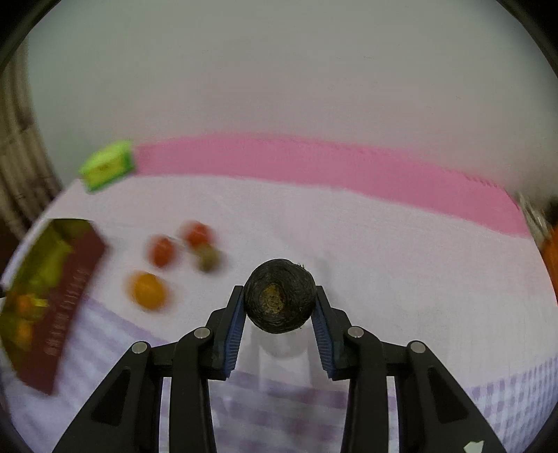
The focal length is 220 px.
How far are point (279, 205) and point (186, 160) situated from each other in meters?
0.235

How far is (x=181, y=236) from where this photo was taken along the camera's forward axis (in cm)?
23.8

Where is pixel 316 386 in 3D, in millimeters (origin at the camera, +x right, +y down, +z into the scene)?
(29, 112, 130)

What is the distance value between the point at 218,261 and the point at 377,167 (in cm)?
29.8

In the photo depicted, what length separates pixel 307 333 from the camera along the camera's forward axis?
0.161 m

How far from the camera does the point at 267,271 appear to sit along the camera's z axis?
0.111 m

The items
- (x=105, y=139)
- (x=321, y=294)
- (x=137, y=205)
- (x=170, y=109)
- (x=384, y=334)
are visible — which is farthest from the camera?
(x=105, y=139)

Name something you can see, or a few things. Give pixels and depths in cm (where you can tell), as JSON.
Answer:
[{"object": "dark round fruit", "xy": [280, 296], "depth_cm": 10.5}, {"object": "tray", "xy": [70, 314]}, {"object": "loose fruits", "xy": [150, 291], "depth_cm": 16.2}]

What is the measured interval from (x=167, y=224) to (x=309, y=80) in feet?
1.088

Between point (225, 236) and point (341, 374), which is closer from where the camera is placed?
point (341, 374)

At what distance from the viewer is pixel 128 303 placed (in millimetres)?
176

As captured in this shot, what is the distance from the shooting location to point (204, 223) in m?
0.252

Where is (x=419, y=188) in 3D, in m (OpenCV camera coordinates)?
(0.231, -0.078, 0.290)

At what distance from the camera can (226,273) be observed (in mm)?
203

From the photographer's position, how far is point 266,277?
109mm

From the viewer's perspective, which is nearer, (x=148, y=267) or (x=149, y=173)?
(x=148, y=267)

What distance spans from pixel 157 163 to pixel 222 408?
43.9 cm

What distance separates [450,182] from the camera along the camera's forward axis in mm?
301
